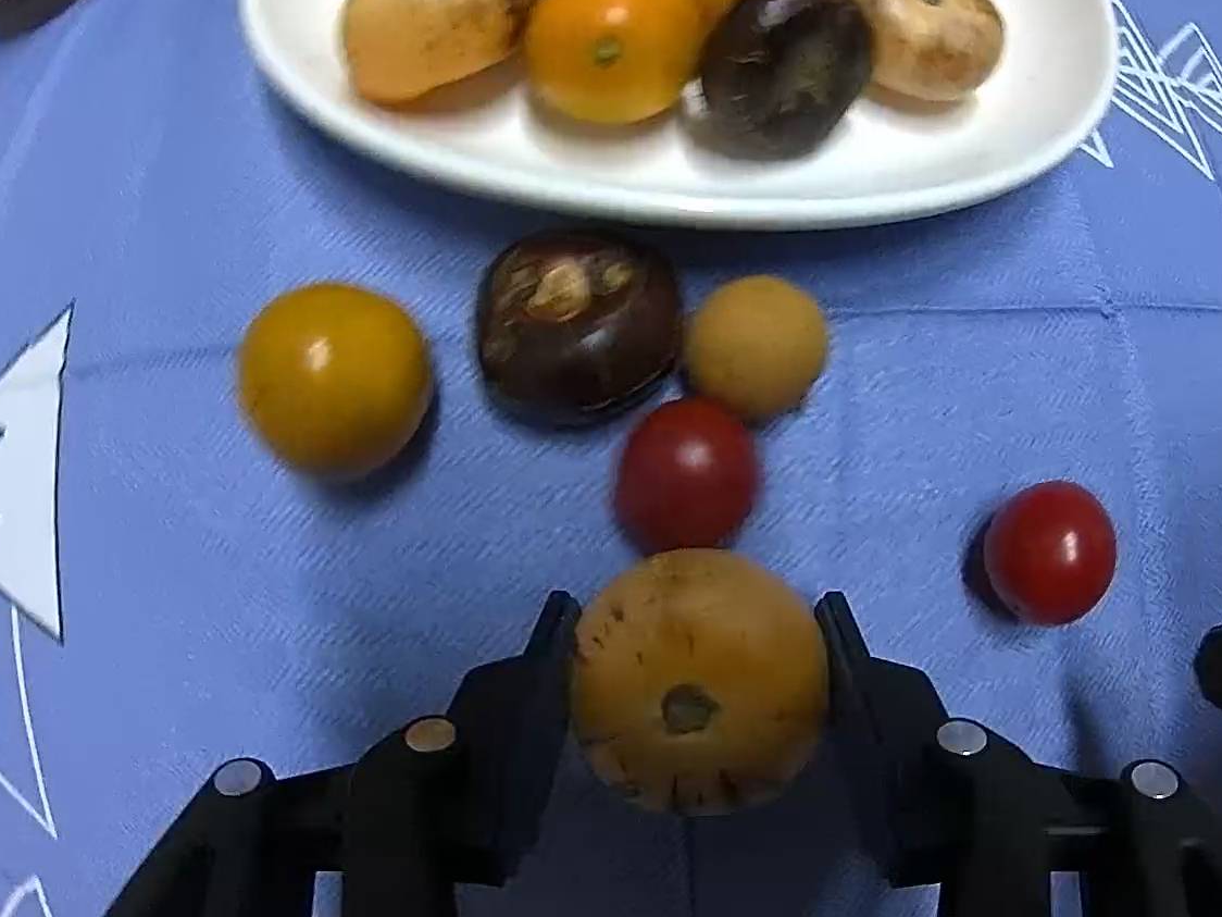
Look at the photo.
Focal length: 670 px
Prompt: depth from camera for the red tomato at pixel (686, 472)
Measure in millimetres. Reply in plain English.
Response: The estimated depth of the red tomato at pixel (686, 472) from the camera is 112 millimetres.

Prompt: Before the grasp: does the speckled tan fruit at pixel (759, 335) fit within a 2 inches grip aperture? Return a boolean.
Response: True

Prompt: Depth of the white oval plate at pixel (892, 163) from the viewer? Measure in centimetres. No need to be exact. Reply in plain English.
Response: The distance from the camera to the white oval plate at pixel (892, 163) is 14 centimetres.

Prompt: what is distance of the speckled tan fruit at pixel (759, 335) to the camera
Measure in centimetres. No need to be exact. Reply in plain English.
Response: The estimated depth of the speckled tan fruit at pixel (759, 335) from the camera is 12 centimetres.

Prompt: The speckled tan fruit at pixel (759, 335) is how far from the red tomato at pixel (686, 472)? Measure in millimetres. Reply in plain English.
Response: As the crow flies, the red tomato at pixel (686, 472) to the speckled tan fruit at pixel (759, 335) is 27 millimetres.

